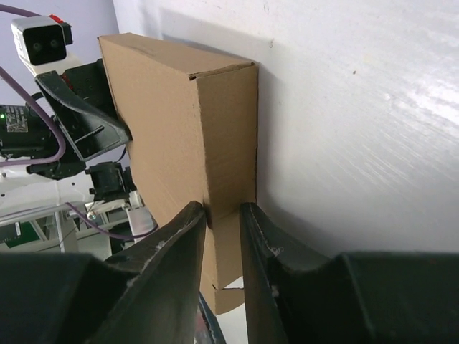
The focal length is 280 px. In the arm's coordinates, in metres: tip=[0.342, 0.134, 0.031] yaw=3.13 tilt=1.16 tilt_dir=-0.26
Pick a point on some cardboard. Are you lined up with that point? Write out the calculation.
Cardboard: at (185, 99)
Going straight down, the gripper lands at: (227, 203)
Error right in the picture ≈ -0.016 m
Error up in the picture ≈ 0.054 m
Picture right, in the arm's axes = (cos(yaw), sin(yaw)) = (cos(3.13), sin(3.13)) = (-1.000, 0.012)
Picture up, in the arm's axes = (-sin(yaw), cos(yaw)) = (-0.012, -1.000)
Move = error right × picture right + error up × picture up = -0.016 × (-1.000, 0.012) + 0.054 × (-0.012, -1.000) = (0.015, -0.054) m
Target = tip + move = (0.342, 0.134) + (0.015, -0.054) = (0.357, 0.080) m
Length of the move = √(0.015² + (-0.054)²) = 0.056 m
Lined up (within 0.02 m)? 0.056 ≥ 0.02, so no
